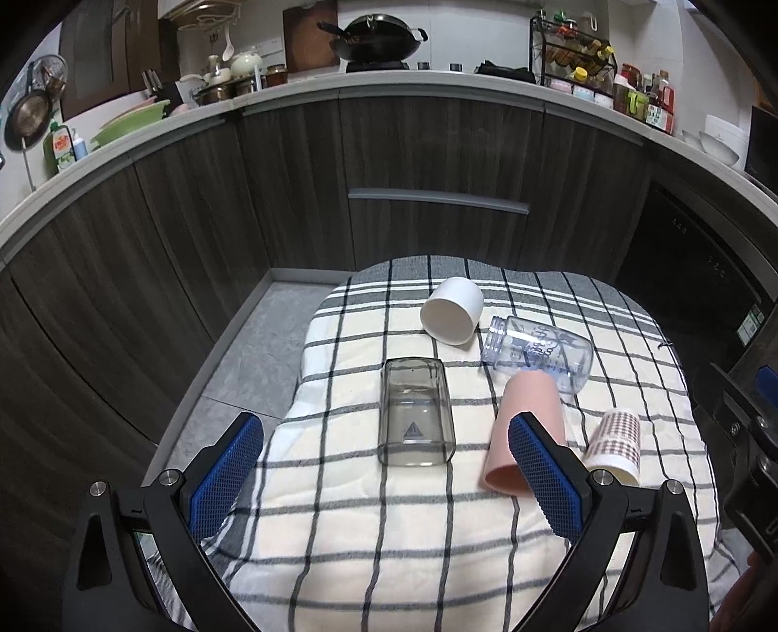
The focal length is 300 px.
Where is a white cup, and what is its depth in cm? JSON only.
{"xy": [452, 310], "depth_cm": 33.9}
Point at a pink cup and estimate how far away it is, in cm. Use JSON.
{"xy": [530, 391], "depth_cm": 25.2}
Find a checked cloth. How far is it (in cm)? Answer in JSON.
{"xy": [328, 538], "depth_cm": 21.5}
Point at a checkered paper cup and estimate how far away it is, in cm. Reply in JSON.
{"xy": [614, 448], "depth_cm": 19.7}
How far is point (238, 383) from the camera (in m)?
0.926
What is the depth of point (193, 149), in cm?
62.3
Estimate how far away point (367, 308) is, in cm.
42.7
